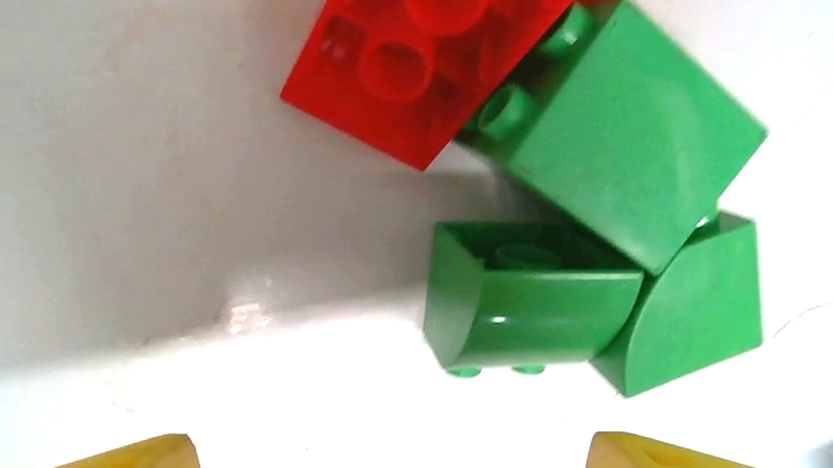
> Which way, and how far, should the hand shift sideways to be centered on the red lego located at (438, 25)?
Right by 0.8 centimeters.
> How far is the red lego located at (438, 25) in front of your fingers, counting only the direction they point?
2.9 centimeters.
